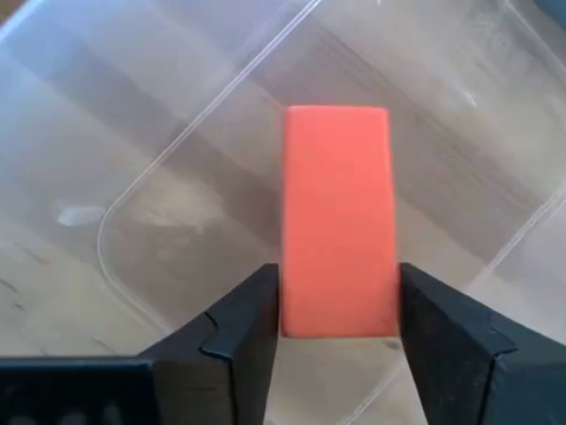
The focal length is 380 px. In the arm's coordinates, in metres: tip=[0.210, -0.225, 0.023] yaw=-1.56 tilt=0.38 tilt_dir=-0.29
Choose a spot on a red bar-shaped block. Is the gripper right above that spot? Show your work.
Red bar-shaped block: at (335, 218)
Spot straight below the gripper: (340, 278)
Error right in the picture ~ -0.004 m
Error up in the picture ~ 0.017 m
Picture right, in the arm's axes = (cos(yaw), sin(yaw)) = (cos(-1.56), sin(-1.56)) = (0.011, -1.000)
Picture up, in the arm's axes = (-sin(yaw), cos(yaw)) = (1.000, 0.011)
Move = error right * picture right + error up * picture up = -0.004 * (0.011, -1.000) + 0.017 * (1.000, 0.011) = (0.017, 0.004) m
New position = tip + move = (0.210, -0.225) + (0.017, 0.004) = (0.227, -0.221) m
Distance to move = sqrt(0.017**2 + 0.004**2) = 0.017 m
Lined up (within 0.02 m)? 0.017 < 0.02, so yes
